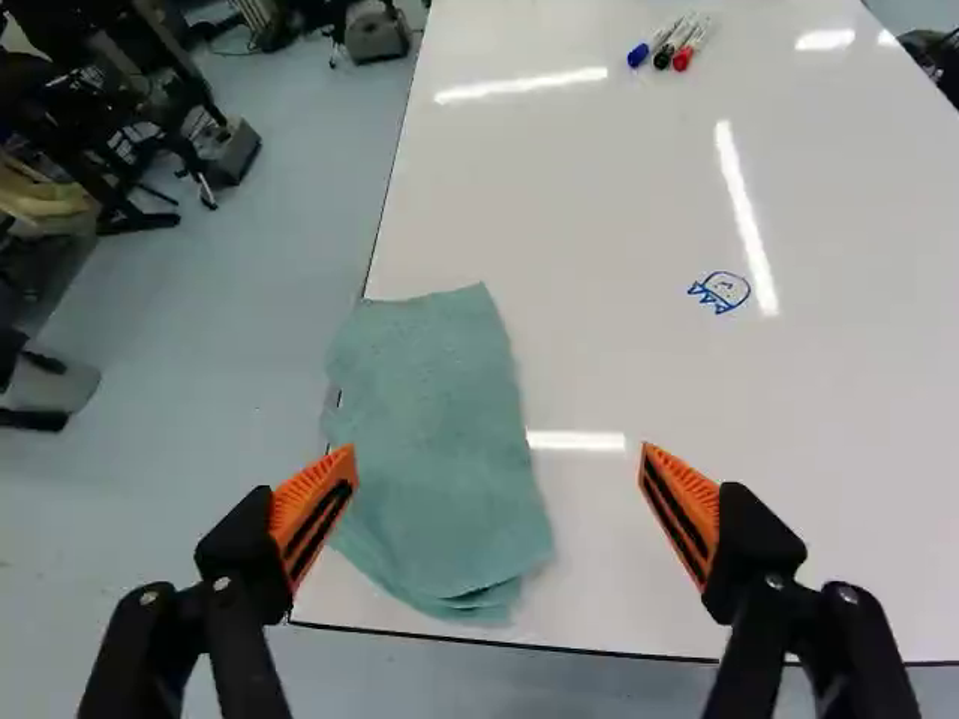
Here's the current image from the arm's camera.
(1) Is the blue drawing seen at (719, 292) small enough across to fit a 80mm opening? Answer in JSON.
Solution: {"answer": true}
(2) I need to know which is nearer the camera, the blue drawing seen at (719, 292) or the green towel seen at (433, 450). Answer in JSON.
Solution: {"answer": "green towel"}
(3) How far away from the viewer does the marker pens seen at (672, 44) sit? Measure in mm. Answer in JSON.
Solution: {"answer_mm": 426}
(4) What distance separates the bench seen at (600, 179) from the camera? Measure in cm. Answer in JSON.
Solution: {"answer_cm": 37.3}
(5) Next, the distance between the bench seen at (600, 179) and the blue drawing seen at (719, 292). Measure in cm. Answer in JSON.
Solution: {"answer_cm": 17.5}
